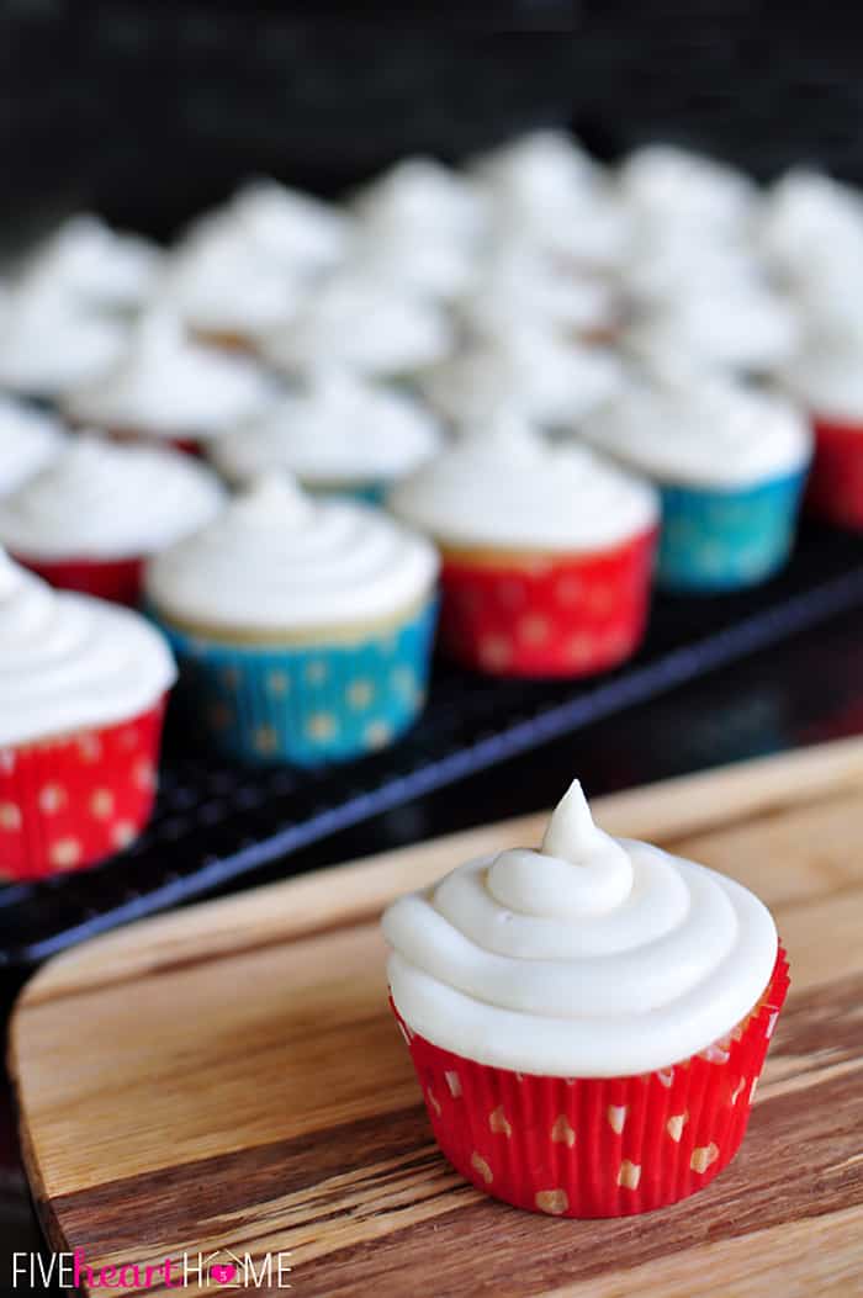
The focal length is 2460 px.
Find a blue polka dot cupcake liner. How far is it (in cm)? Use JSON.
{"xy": [306, 692], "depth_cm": 61.7}
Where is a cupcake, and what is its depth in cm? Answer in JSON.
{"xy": [586, 1020], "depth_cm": 40.1}
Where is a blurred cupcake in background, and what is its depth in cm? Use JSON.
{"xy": [300, 625], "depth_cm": 60.3}
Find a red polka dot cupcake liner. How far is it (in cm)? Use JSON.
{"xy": [597, 1123], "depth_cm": 40.5}
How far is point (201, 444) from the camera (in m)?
0.779
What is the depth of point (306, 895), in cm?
49.6
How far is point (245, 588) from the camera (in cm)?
60.7
